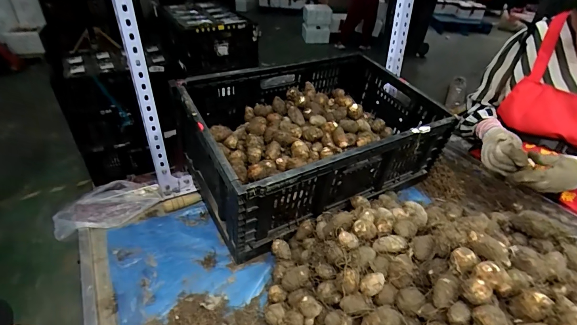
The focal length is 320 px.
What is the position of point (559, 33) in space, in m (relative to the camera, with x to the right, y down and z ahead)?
(0.650, -0.310, 0.758)

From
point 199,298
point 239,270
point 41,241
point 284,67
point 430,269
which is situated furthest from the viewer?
point 41,241

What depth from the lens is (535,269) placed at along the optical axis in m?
0.47

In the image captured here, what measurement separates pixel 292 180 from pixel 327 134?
299 millimetres

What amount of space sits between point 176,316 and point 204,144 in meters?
0.33

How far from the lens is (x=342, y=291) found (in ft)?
1.74

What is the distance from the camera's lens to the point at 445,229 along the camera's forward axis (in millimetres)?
517

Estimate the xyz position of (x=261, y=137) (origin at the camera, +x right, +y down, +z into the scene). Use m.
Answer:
(-0.072, -0.067, 0.839)

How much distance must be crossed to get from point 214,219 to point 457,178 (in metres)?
0.67

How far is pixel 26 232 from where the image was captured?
1755 mm

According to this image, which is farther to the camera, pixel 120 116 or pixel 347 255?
pixel 120 116

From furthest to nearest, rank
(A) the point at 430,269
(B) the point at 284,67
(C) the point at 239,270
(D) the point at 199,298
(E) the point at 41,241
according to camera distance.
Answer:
(E) the point at 41,241
(B) the point at 284,67
(C) the point at 239,270
(D) the point at 199,298
(A) the point at 430,269

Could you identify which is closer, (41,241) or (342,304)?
(342,304)

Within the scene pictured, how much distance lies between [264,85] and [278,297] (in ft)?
1.83

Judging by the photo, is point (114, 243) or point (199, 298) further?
point (114, 243)

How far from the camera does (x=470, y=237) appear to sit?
495 mm

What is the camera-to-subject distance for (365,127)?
0.89m

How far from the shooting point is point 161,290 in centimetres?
61.2

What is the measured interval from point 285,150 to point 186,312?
41.5 cm

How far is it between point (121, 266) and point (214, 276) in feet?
0.63

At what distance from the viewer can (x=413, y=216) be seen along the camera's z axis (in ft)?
2.00

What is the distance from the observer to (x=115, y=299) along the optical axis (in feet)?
1.92

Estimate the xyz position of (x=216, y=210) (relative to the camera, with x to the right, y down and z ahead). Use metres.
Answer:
(-0.170, 0.114, 0.745)
